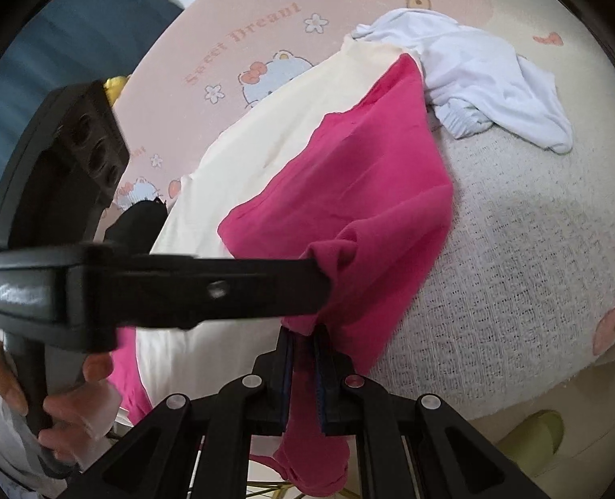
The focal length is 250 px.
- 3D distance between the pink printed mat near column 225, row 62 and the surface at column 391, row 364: 26 in.
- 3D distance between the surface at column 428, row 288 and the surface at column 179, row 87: 28 in.
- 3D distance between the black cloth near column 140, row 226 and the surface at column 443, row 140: 20 in.
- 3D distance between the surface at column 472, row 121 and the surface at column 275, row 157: 9 in.
